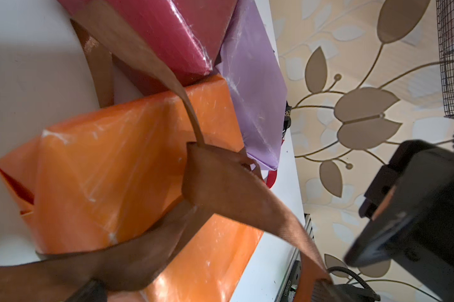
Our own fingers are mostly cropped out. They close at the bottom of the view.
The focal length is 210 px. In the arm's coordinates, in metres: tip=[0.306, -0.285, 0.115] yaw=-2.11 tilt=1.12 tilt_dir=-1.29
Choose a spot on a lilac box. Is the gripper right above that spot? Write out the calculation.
Lilac box: at (254, 88)
Spot straight below the gripper: (174, 283)
Gap right in the image ≈ 0.089 m
Gap up in the image ≈ 0.149 m
Image right, in the arm's axes = (cos(yaw), sin(yaw)) = (cos(-2.11), sin(-2.11)) = (-0.513, -0.858)
Image up, in the arm's axes = (-sin(yaw), cos(yaw)) = (0.858, -0.513)
Move = gap right * image right + gap up * image up = 0.089 * (-0.513, -0.858) + 0.149 * (0.858, -0.513) = (0.082, -0.153) m
New position = tip + move = (0.306, -0.285) + (0.082, -0.153) = (0.388, -0.438) m
Length of the move = sqrt(0.082^2 + (-0.153)^2) = 0.174 m
Lined up (within 0.02 m)? 0.174 >= 0.02, so no
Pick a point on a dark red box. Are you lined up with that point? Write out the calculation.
Dark red box: at (162, 23)
Spot straight below the gripper: (174, 283)
Gap right in the image ≈ -0.013 m
Gap up in the image ≈ 0.143 m
Image right, in the arm's axes = (cos(yaw), sin(yaw)) = (cos(-2.11), sin(-2.11)) = (-0.513, -0.858)
Image up, in the arm's axes = (-sin(yaw), cos(yaw)) = (0.858, -0.513)
Move = gap right * image right + gap up * image up = -0.013 * (-0.513, -0.858) + 0.143 * (0.858, -0.513) = (0.129, -0.062) m
New position = tip + move = (0.306, -0.285) + (0.129, -0.062) = (0.435, -0.347) m
Length of the move = sqrt(0.129^2 + (-0.062)^2) = 0.143 m
Lined up (within 0.02 m)? 0.143 >= 0.02, so no
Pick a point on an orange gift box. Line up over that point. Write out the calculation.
Orange gift box: at (103, 177)
Spot straight below the gripper: (174, 283)
Gap right in the image ≈ -0.042 m
Gap up in the image ≈ 0.043 m
Image right, in the arm's axes = (cos(yaw), sin(yaw)) = (cos(-2.11), sin(-2.11)) = (-0.513, -0.858)
Image up, in the arm's axes = (-sin(yaw), cos(yaw)) = (0.858, -0.513)
Move = gap right * image right + gap up * image up = -0.042 * (-0.513, -0.858) + 0.043 * (0.858, -0.513) = (0.058, 0.014) m
New position = tip + move = (0.306, -0.285) + (0.058, 0.014) = (0.364, -0.271) m
Length of the move = sqrt(0.058^2 + 0.014^2) = 0.060 m
Lined up before moving (within 0.02 m)? 0.060 >= 0.02, so no
